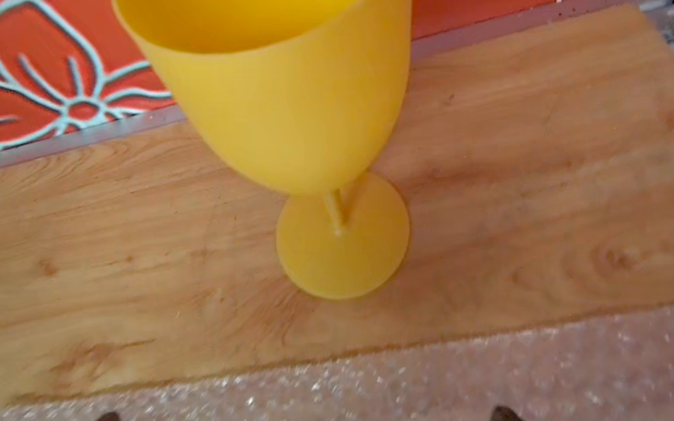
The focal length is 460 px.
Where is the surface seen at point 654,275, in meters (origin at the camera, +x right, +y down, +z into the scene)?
(0.146, 0.027, 0.225)

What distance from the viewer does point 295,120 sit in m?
0.125

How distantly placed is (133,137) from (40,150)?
3.26 inches

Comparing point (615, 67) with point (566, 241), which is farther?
point (615, 67)

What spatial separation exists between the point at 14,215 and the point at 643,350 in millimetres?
379

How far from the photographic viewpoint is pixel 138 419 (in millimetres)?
231

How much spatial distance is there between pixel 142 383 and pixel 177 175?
125mm

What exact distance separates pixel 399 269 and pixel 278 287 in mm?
65

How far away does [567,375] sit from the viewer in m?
0.210

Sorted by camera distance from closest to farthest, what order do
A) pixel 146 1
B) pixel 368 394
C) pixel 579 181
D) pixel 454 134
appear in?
pixel 146 1 < pixel 368 394 < pixel 579 181 < pixel 454 134

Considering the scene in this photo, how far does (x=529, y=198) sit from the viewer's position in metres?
0.253

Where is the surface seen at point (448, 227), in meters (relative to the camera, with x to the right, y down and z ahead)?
(0.059, 0.008, 0.253)

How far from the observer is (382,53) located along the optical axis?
12.5cm

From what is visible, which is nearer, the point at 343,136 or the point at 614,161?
the point at 343,136

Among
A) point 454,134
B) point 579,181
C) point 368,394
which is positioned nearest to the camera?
point 368,394

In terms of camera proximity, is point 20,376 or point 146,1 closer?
point 146,1

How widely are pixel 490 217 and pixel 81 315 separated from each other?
9.36 inches

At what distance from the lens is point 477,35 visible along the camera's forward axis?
320 millimetres

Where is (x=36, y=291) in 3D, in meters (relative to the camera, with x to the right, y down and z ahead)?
(-0.187, 0.047, 0.280)

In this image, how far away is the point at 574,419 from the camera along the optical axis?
202 millimetres

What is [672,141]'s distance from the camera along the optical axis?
256mm

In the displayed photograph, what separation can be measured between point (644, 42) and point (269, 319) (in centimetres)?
27.6

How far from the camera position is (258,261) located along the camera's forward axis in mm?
263
